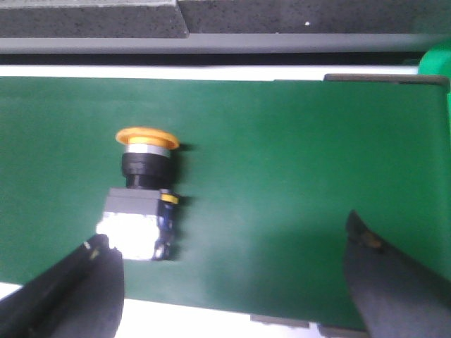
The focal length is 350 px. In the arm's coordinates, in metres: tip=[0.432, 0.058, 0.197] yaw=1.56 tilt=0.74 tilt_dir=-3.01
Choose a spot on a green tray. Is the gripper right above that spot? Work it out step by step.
Green tray: at (280, 156)
Where the gripper would land: (254, 273)
Error right in the picture ≈ 0.021 m
Error up in the picture ≈ 0.070 m
Picture right, in the arm's axes = (cos(yaw), sin(yaw)) = (cos(1.56), sin(1.56)) = (0.011, 1.000)
Picture up, in the arm's axes = (-sin(yaw), cos(yaw)) = (-1.000, 0.011)
Move = error right × picture right + error up × picture up = 0.021 × (0.011, 1.000) + 0.070 × (-1.000, 0.011) = (-0.070, 0.022) m
Target = tip + move = (0.432, 0.058) + (-0.070, 0.022) = (0.362, 0.080) m
Distance to move = √((-0.070)² + 0.022²) = 0.073 m
Lined up (within 0.02 m)? 0.073 ≥ 0.02, so no
